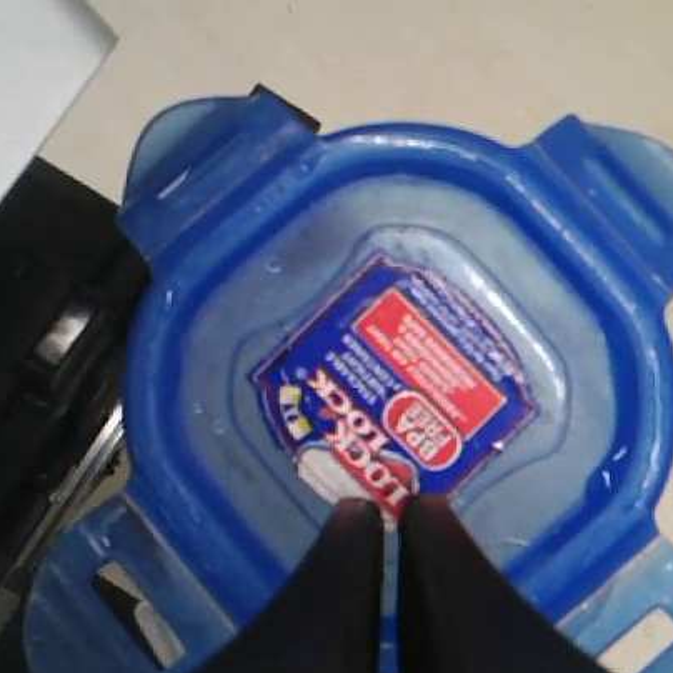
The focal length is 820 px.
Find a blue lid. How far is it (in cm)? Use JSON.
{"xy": [390, 312], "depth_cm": 13.3}
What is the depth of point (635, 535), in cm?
12.5
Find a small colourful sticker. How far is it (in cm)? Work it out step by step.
Location: (393, 392)
Edge pixels: (305, 479), (479, 312)
Size in the image = √((479 - 305)² + (479 - 312)²) = 241 px
True size ≈ 3.9 cm
Distance = focal length · true size / size in the image = 820 · 3.9 / 241 = 13.3 cm
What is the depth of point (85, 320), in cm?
15.4
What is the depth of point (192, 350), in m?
0.133
